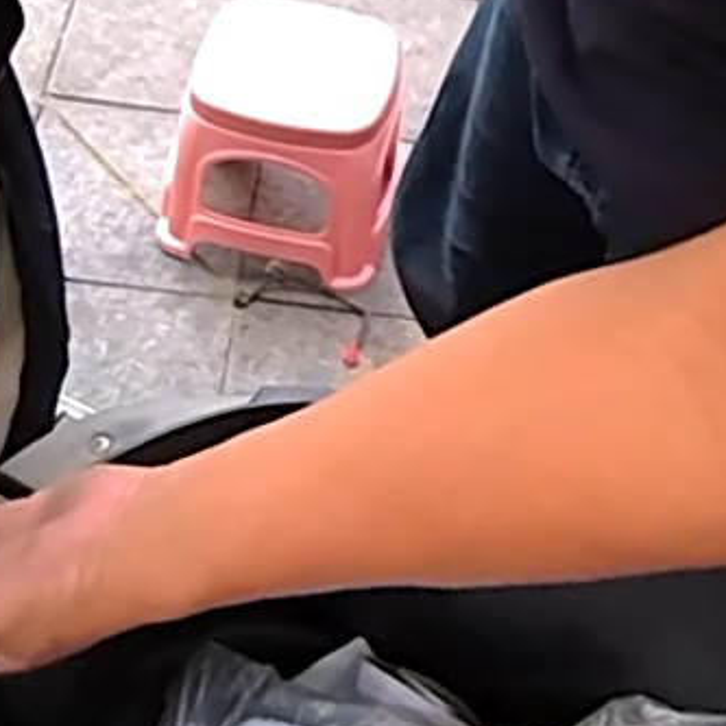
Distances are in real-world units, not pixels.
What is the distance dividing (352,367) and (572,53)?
2.942 feet

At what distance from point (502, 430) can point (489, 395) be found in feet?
0.046

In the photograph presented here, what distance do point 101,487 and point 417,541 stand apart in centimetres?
15.4

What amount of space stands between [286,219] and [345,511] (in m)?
1.097

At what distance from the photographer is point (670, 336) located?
31.3cm

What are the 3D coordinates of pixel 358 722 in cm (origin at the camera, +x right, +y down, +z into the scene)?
(-0.5, 18.9, 67.6)

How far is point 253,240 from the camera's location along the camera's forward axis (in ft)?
4.504

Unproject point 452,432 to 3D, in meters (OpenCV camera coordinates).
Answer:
(0.024, 0.019, 0.356)

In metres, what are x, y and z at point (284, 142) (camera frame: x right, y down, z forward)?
(-0.083, -0.234, 1.292)

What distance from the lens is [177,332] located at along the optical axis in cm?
132.5

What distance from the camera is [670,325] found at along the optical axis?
316mm

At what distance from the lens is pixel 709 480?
30.0cm

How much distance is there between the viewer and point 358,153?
1.300 meters

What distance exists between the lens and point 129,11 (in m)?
1.579

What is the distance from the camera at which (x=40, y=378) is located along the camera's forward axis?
2.154 feet

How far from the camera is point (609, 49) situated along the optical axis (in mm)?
443
